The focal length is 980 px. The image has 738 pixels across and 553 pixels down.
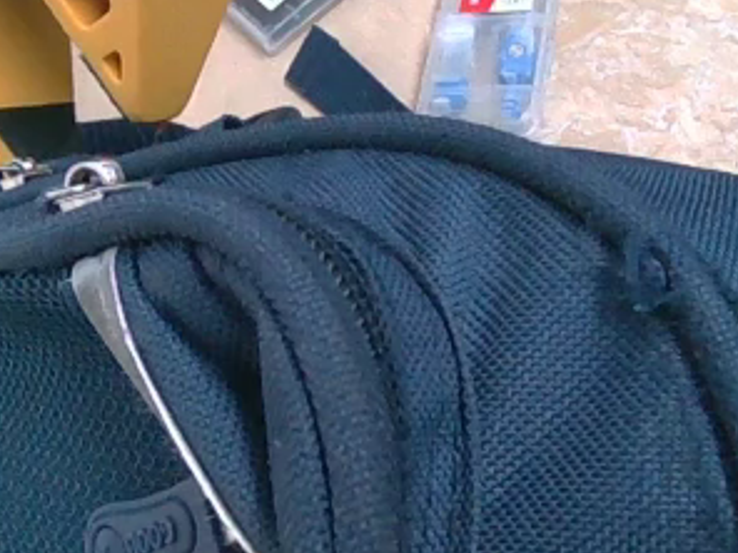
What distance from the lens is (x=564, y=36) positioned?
35.7cm

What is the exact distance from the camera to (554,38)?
35.4cm

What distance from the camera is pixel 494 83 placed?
0.34 metres

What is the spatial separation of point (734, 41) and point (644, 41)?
30 millimetres

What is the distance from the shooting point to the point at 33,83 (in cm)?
19.1

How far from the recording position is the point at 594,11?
35.8 centimetres

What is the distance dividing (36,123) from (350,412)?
0.438 ft

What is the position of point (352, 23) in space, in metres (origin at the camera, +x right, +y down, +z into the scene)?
(-0.007, -0.100, 0.390)

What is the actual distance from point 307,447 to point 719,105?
0.28 meters

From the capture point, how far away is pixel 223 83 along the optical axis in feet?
1.30

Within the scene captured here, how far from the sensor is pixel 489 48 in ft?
1.14

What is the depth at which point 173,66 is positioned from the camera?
17.3 centimetres

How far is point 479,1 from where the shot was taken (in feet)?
1.17

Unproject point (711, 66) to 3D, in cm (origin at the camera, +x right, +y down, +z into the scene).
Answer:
(11.6, -7.1, 33.2)

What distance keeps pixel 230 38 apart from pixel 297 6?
0.03 m

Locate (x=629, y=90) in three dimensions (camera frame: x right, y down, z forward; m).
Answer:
(0.089, -0.064, 0.338)
